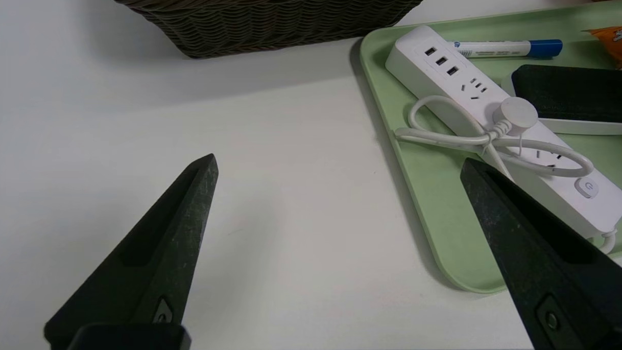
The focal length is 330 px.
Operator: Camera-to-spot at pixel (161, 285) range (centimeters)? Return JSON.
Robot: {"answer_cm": 7.5}
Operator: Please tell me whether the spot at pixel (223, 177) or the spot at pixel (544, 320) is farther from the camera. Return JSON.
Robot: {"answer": "spot at pixel (223, 177)"}
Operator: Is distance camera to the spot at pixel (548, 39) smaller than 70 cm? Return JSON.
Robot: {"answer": true}
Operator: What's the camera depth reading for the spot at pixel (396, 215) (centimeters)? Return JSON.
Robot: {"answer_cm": 27.3}
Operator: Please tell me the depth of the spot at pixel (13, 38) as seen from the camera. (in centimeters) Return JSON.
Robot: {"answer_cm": 31.3}
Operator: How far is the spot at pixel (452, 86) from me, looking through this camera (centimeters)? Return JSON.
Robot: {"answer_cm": 29.0}
